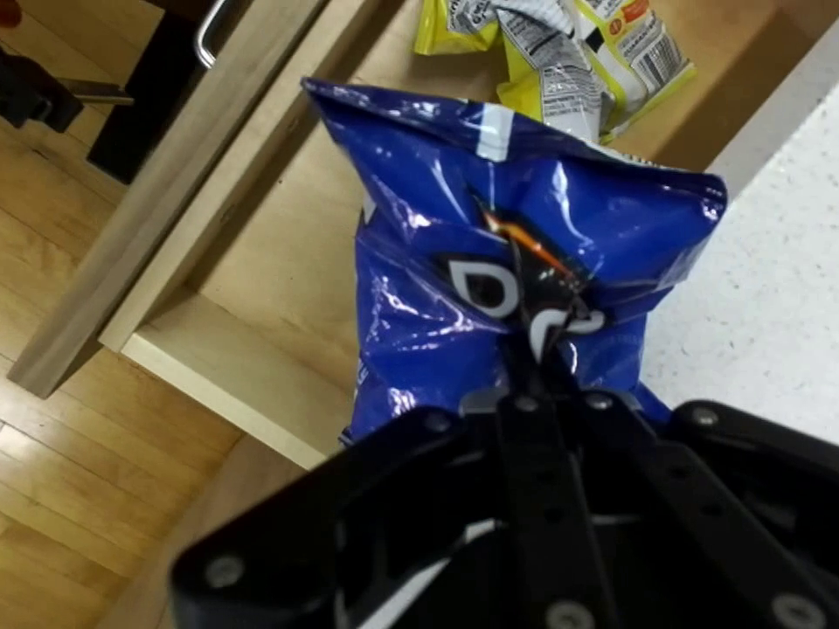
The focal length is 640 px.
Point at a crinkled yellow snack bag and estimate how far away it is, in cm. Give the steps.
Pixel: (457, 29)
Edges: (419, 27), (498, 27)
Apparent size = 498 - 419 = 79 px
Physical size ≈ 4.2 cm
Distance from the camera = focal length * physical size / apparent size = 640 * 4.2 / 79 = 34.0 cm
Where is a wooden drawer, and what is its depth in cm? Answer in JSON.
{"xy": [232, 320], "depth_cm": 39.8}
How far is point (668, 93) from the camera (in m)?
0.38
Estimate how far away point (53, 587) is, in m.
1.34
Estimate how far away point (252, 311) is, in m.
0.41
